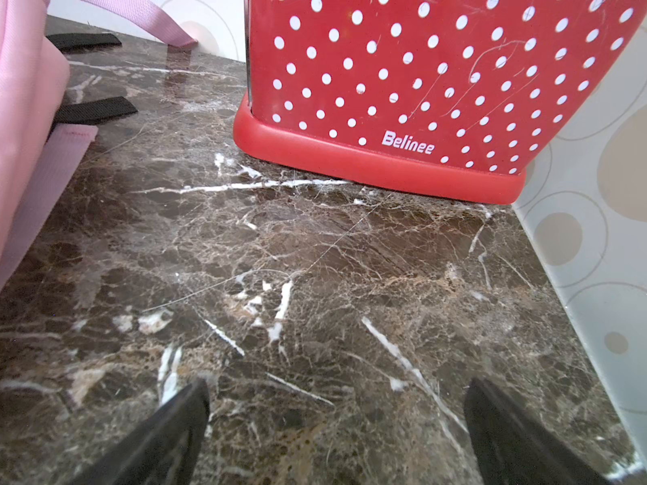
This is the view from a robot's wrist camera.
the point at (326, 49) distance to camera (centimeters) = 17
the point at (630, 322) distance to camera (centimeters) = 23
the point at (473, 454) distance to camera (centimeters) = 15
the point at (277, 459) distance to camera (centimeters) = 13
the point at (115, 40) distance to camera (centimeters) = 31
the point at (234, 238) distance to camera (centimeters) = 20
